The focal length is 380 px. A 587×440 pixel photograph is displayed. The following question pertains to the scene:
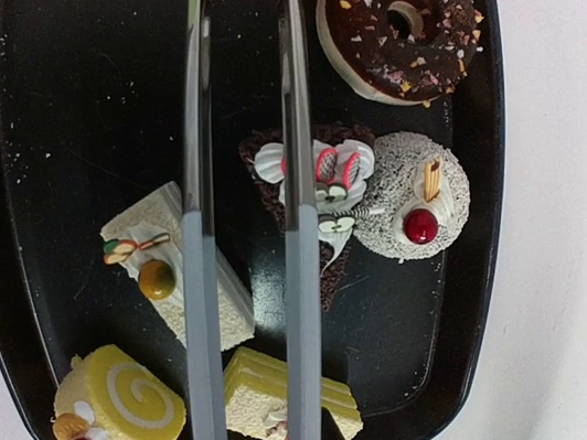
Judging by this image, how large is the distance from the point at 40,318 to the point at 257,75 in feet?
0.517

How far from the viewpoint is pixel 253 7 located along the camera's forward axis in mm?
143

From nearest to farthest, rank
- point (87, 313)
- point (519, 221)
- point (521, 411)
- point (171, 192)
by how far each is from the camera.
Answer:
point (171, 192) < point (87, 313) < point (519, 221) < point (521, 411)

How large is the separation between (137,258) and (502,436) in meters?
0.286

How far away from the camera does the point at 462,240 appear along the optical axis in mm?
174

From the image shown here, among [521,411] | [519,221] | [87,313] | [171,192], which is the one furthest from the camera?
[521,411]

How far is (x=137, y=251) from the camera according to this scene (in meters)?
0.121

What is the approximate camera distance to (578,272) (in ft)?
0.671

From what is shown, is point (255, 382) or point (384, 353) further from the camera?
point (384, 353)

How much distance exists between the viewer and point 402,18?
146 mm

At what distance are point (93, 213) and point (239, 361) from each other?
0.309ft

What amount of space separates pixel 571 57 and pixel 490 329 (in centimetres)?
17.0

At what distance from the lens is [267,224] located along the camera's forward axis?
0.165m

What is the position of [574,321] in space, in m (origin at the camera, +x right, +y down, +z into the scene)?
(0.202, 0.069, 0.214)

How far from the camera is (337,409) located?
0.159m

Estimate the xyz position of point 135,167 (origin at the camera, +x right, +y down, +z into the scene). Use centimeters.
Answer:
(-6.7, -2.3, 15.1)

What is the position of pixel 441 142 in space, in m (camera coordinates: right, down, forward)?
(0.071, -0.037, 0.169)

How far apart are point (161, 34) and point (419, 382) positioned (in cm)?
22.3

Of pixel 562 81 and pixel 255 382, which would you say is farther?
pixel 562 81

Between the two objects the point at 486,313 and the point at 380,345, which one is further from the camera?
the point at 380,345

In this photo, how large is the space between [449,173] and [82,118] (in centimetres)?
15.4

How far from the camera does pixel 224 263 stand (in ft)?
0.509

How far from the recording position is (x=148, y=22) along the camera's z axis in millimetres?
138
